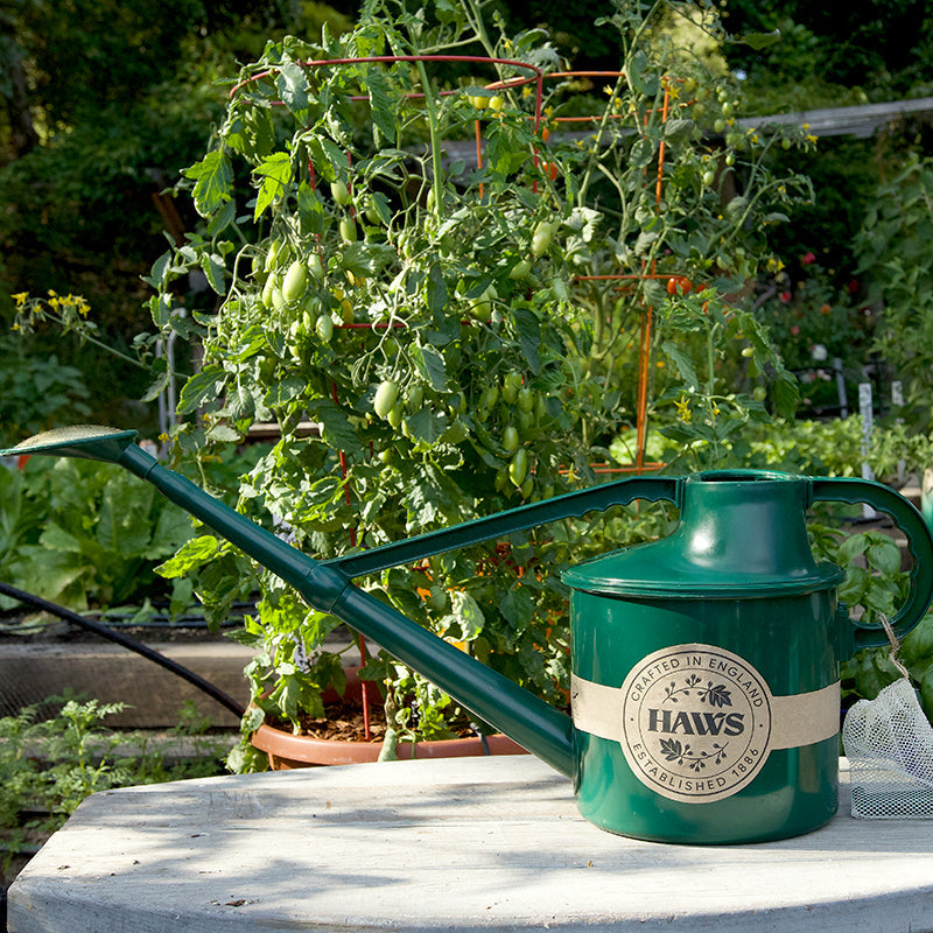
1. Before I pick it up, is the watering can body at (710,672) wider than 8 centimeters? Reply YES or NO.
YES
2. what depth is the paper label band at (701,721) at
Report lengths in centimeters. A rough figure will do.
108 centimeters
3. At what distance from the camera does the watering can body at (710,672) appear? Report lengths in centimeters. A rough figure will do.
108 centimeters
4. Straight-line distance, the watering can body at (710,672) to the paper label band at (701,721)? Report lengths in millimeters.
34 millimeters
